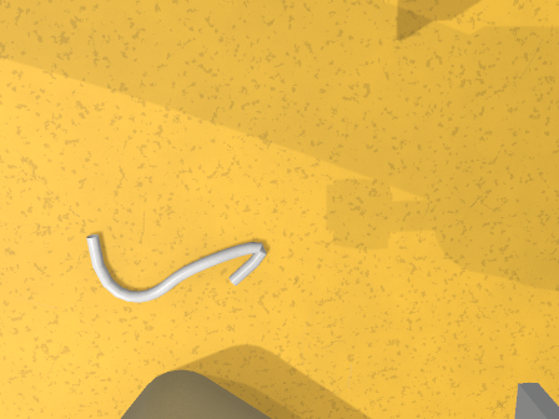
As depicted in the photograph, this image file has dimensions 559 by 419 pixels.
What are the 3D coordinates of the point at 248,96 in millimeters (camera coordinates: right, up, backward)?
(-17, 61, -339)

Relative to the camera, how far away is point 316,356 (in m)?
0.385

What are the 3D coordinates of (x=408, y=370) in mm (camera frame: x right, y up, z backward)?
(81, -102, -395)

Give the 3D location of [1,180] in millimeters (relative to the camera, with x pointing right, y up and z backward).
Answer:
(-151, 16, -335)

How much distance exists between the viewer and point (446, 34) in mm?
342

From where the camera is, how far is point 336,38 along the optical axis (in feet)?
1.103

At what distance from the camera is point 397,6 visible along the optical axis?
0.335 metres

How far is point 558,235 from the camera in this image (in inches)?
15.03

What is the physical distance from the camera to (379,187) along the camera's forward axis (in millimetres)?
361

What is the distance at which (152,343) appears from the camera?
37.1 centimetres

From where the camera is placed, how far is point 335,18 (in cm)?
33.3

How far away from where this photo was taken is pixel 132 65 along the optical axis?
0.328m
